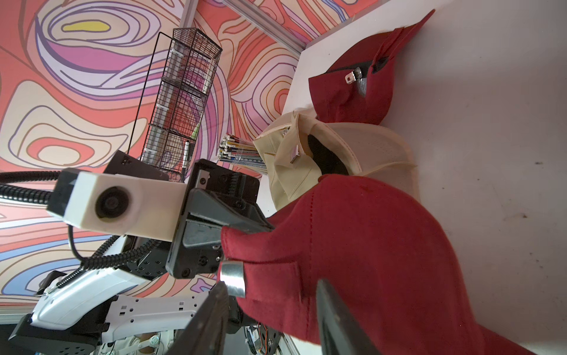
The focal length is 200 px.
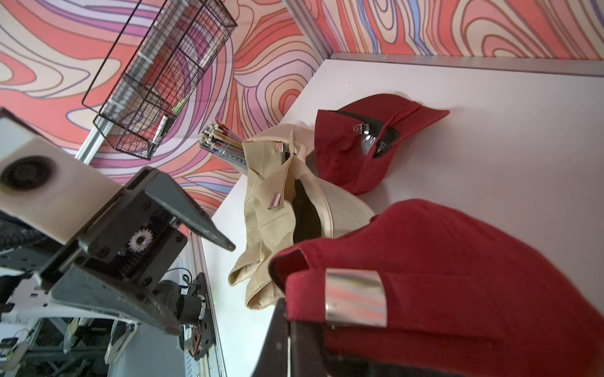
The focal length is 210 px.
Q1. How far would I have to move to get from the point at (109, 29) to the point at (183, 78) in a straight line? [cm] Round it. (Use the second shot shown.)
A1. 16 centimetres

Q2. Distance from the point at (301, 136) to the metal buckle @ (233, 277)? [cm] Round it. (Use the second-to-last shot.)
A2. 26 centimetres

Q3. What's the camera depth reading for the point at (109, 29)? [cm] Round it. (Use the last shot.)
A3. 48 centimetres

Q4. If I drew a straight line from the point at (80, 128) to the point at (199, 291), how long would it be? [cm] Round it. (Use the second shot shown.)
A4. 49 centimetres

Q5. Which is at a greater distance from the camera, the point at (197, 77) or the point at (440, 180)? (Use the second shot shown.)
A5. the point at (197, 77)

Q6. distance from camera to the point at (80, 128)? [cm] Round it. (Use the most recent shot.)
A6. 53 centimetres

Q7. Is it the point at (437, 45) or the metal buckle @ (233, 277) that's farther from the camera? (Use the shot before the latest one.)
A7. the point at (437, 45)

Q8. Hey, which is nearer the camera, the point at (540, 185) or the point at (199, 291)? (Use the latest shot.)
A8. the point at (540, 185)

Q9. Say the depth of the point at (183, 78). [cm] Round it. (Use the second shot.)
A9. 55 centimetres

